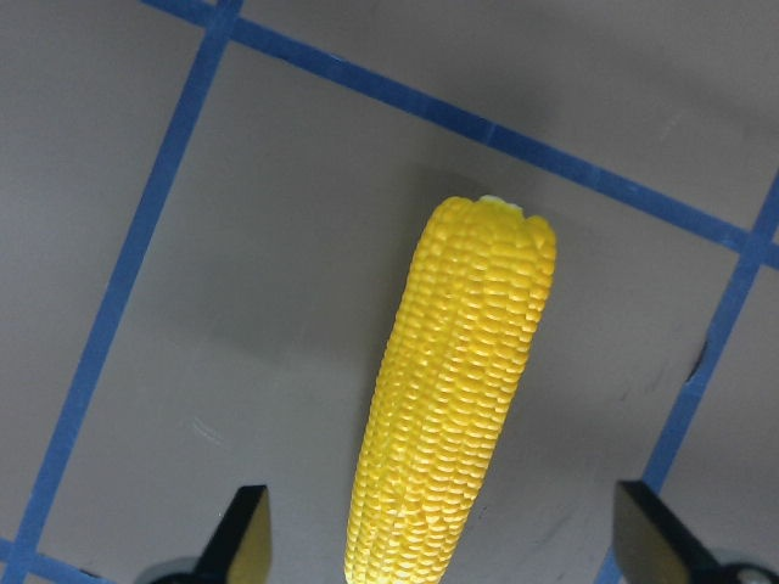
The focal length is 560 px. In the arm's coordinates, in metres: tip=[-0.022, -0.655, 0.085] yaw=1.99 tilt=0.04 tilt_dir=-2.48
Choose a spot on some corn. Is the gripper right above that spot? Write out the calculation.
Corn: pixel (469, 366)
Where the gripper would land: (429, 452)
Error right in the image ~ 0.013 m
Error up in the image ~ 0.030 m
Image right, in the arm's axes = (cos(yaw), sin(yaw)) = (cos(1.99), sin(1.99)) = (-0.407, 0.913)
Image up, in the arm's axes = (-sin(yaw), cos(yaw)) = (-0.913, -0.407)
Move = error right * image right + error up * image up = 0.013 * (-0.407, 0.913) + 0.030 * (-0.913, -0.407) = (-0.033, 0.000) m
Goal = tip + move = (-0.022, -0.655) + (-0.033, 0.000) = (-0.055, -0.655) m
Length of the move = sqrt((-0.033)**2 + 0.000**2) = 0.033 m
Lined up (within 0.02 m)? 0.033 >= 0.02, so no
